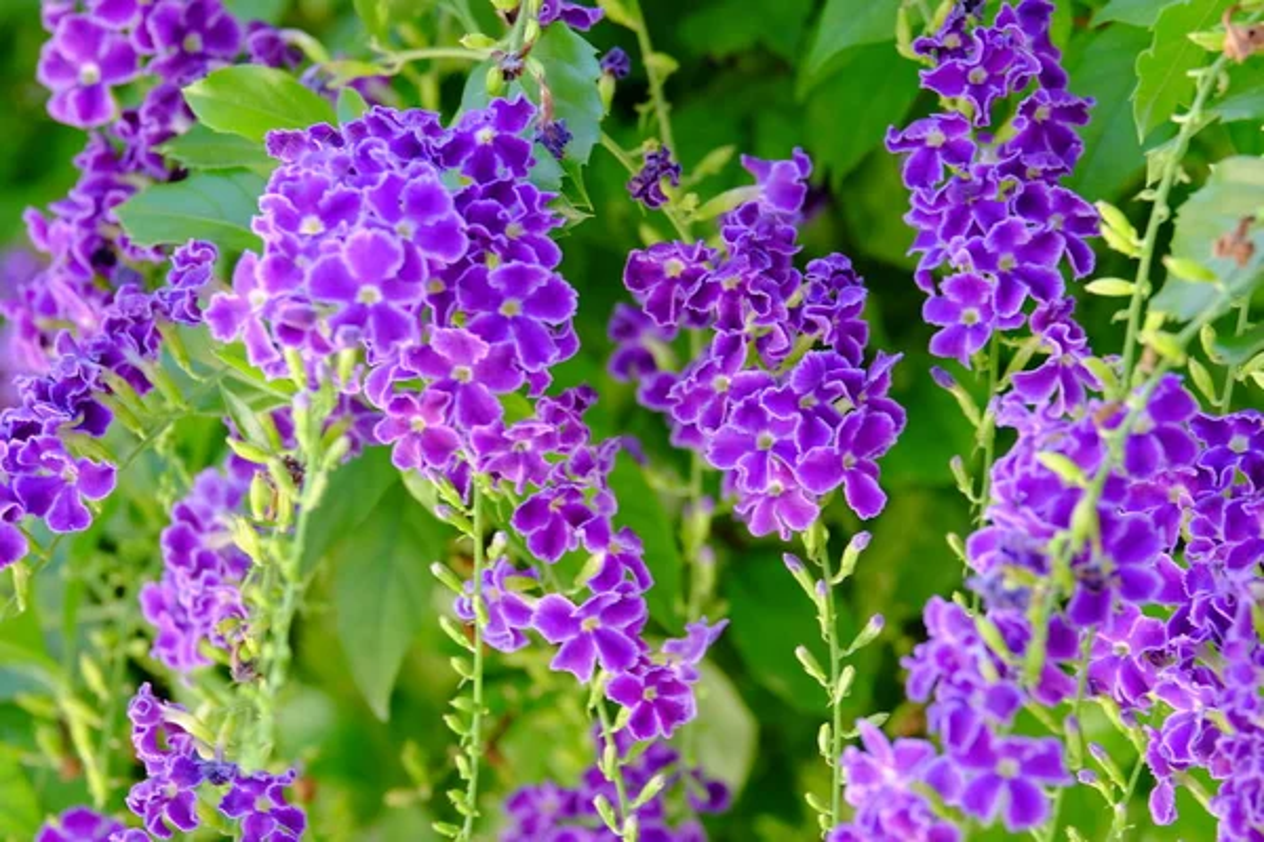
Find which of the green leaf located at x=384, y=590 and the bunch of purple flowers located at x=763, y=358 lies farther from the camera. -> the green leaf
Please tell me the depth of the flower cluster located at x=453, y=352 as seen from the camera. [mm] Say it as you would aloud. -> three hundred fifty-four millimetres
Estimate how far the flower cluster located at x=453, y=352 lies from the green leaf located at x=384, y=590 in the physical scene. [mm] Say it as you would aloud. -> one hundred nineteen millimetres
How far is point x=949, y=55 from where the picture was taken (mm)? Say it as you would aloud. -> three hundred ninety-two millimetres
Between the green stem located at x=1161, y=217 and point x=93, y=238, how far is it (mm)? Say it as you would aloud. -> two hundred five millimetres
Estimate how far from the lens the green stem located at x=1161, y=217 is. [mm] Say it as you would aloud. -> three hundred forty-seven millimetres
